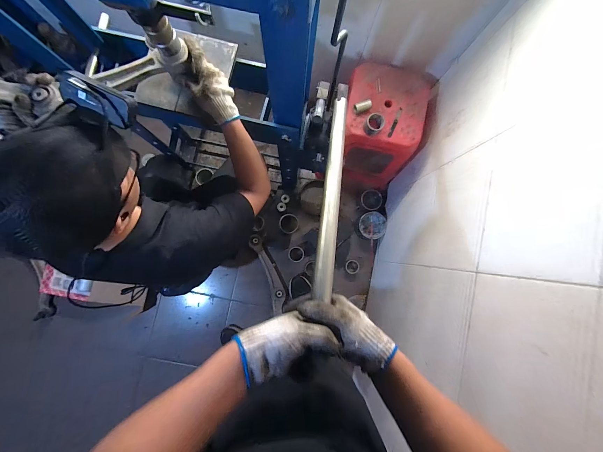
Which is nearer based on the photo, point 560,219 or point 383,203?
point 560,219

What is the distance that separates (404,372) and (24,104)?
31.88 inches

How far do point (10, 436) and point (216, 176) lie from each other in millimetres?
1478

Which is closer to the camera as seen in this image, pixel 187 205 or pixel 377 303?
pixel 187 205

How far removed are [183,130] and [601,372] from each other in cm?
139.0

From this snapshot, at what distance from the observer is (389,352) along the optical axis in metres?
0.372

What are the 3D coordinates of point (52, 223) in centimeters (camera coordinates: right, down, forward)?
(-35.1, -0.4, 38.5)

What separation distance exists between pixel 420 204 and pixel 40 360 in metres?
1.770

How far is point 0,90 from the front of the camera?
0.527m

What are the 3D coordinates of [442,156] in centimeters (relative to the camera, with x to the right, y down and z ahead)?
(44.7, -22.0, 86.5)

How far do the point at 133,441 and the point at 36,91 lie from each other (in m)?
0.637

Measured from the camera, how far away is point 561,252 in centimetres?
41.9

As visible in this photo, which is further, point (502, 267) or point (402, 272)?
point (402, 272)

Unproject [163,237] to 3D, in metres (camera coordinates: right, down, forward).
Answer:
(-0.292, 0.023, 0.576)

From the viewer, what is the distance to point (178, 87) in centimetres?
62.8

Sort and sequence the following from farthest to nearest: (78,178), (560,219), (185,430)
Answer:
1. (560,219)
2. (78,178)
3. (185,430)

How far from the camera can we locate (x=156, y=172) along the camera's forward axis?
3.551 feet

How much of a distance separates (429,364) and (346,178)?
799 millimetres

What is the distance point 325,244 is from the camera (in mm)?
452

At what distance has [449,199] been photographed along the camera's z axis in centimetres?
75.0

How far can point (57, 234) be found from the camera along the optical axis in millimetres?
401

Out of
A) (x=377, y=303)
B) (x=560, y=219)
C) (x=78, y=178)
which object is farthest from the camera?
(x=377, y=303)

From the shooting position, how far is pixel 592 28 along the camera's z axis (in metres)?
0.454
